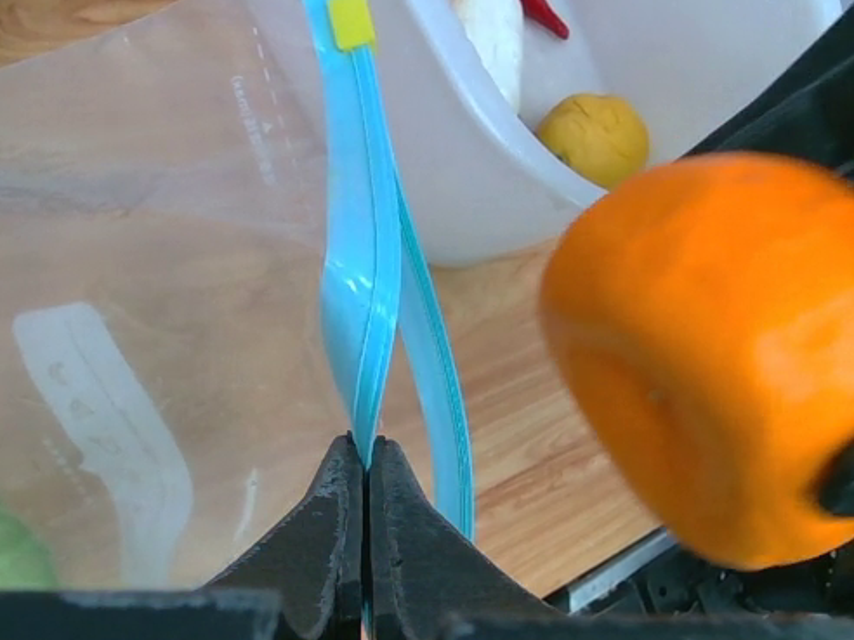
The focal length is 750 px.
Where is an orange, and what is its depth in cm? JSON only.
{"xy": [742, 313], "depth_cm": 11.6}
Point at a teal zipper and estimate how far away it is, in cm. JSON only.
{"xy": [379, 295], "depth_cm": 12.5}
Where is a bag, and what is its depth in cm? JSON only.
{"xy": [61, 295], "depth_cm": 32.7}
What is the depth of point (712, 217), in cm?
12.2
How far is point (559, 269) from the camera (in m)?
0.142
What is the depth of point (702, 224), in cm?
12.2
